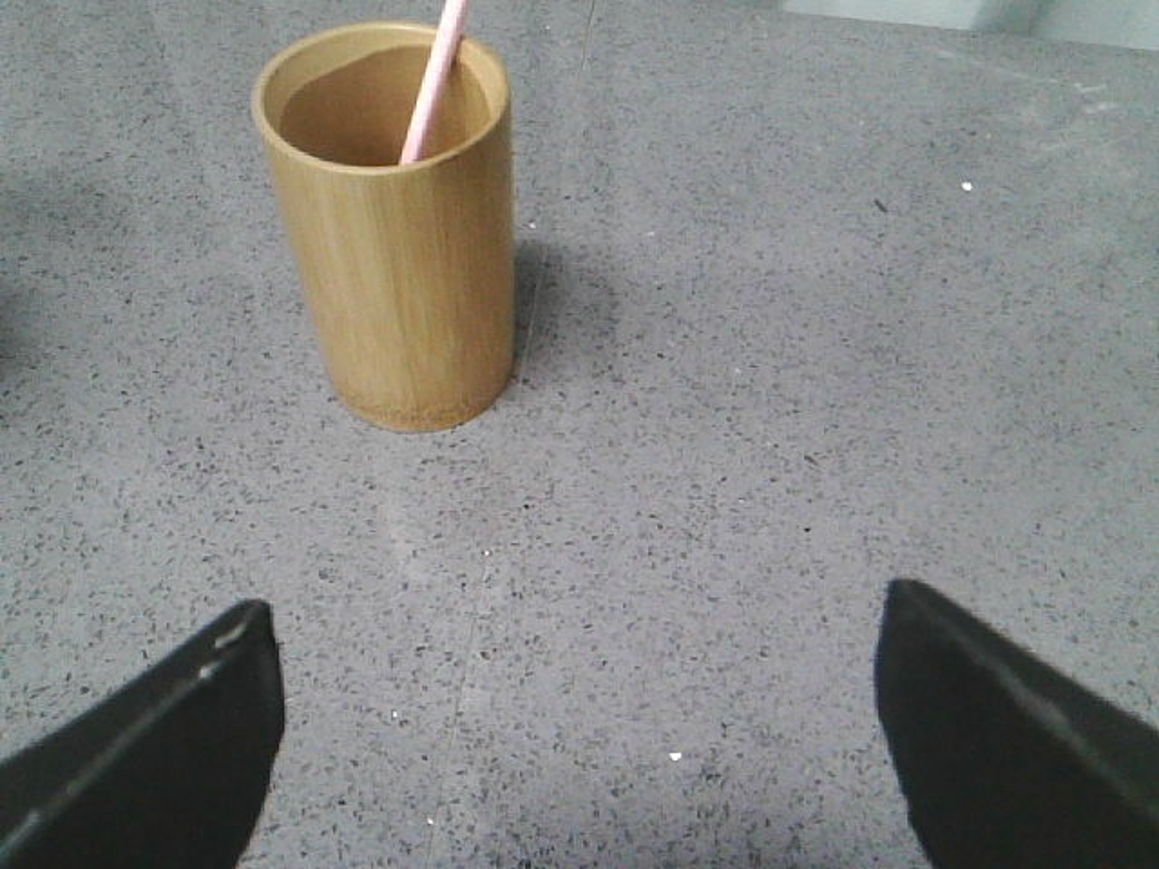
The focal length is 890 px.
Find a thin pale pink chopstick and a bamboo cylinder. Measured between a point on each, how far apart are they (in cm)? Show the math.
Thin pale pink chopstick: pixel (448, 35), depth: about 29.6 cm
Bamboo cylinder: pixel (404, 254), depth: about 28.0 cm
Gap in the image plane: about 7.6 cm
Depth gap = 29.6 - 28.0 = 1.6 cm
Distance = sqrt(gap in the image plane^2 + depth gap^2) = sqrt(7.6^2 + 1.6^2) = 7.8 cm
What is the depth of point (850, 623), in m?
0.319
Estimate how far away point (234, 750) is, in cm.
9.8
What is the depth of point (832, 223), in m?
0.454
